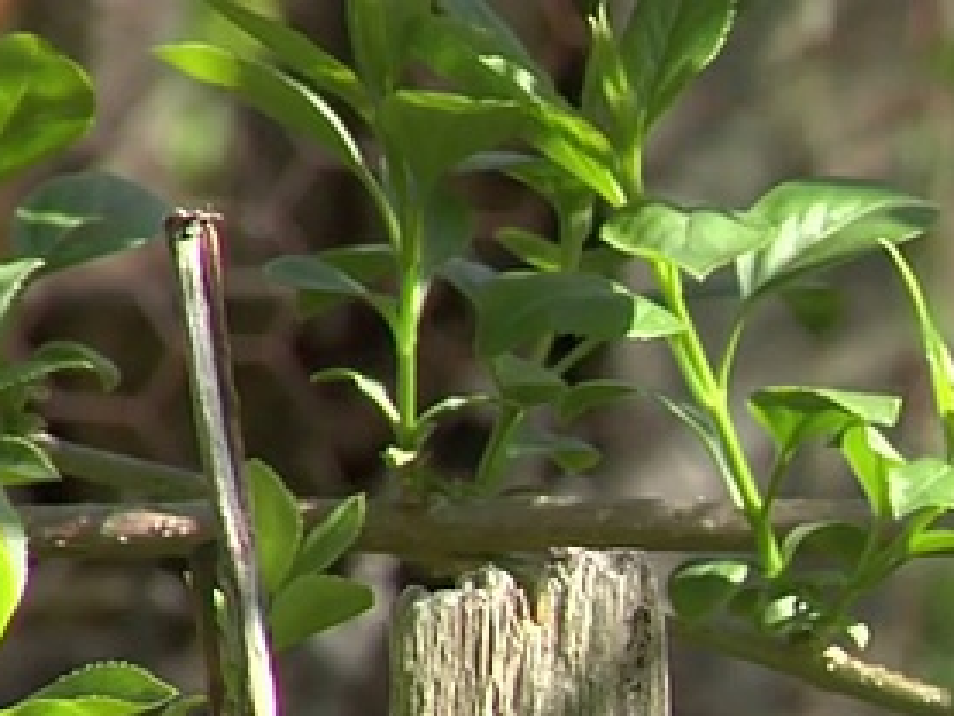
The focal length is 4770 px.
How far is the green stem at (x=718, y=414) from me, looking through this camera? ~91.0 centimeters
